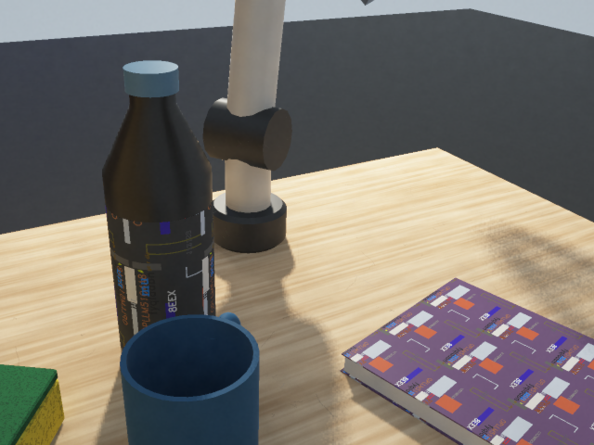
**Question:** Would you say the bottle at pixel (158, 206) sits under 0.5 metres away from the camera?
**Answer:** Yes

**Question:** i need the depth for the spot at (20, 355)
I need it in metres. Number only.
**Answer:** 0.454

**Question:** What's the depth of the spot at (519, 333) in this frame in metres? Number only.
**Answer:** 0.471

